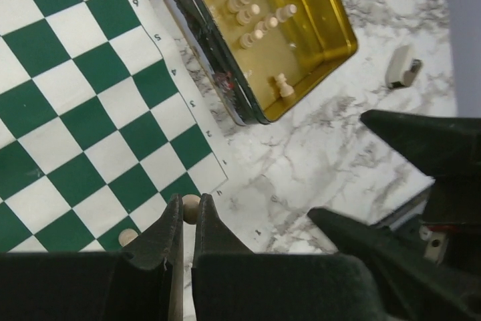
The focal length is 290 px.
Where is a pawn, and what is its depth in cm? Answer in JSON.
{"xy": [249, 38], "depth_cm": 31.9}
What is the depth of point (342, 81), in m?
0.413
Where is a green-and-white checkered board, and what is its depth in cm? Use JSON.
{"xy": [66, 143], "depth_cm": 25.4}
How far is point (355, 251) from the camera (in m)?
0.165
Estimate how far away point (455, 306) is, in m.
0.132
